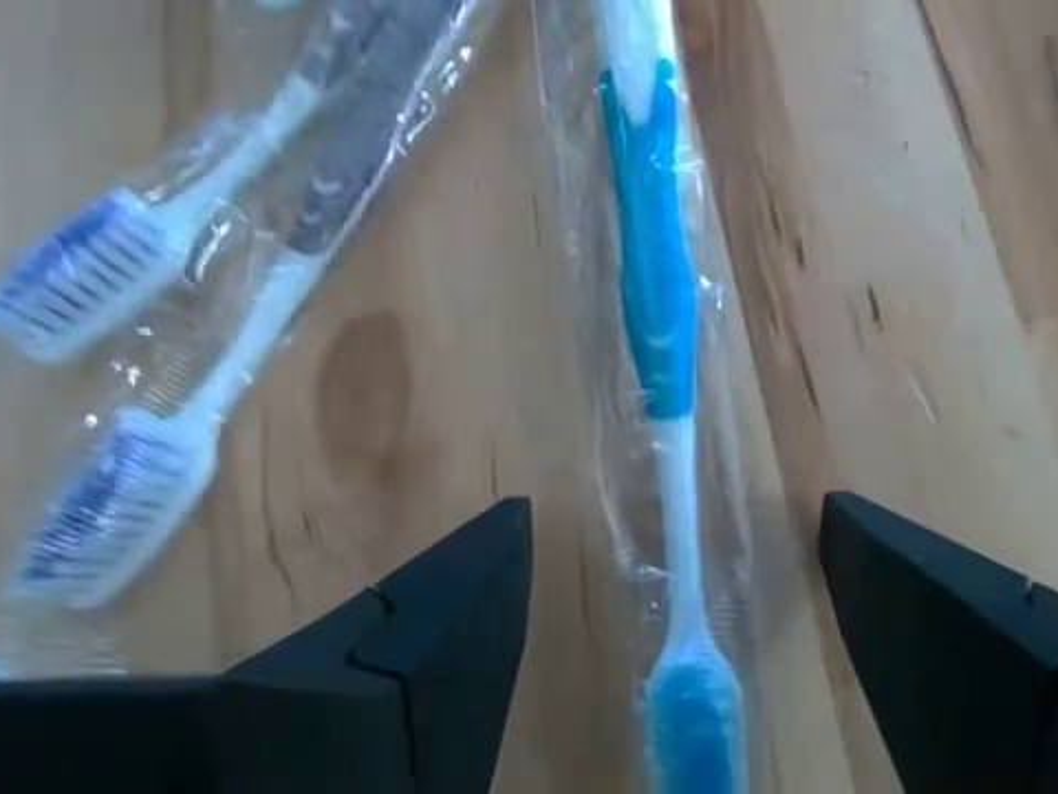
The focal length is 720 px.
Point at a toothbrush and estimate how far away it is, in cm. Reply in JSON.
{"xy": [120, 508], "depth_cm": 10.6}
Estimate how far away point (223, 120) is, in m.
0.132
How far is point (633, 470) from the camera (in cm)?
11.5
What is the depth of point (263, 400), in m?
0.120
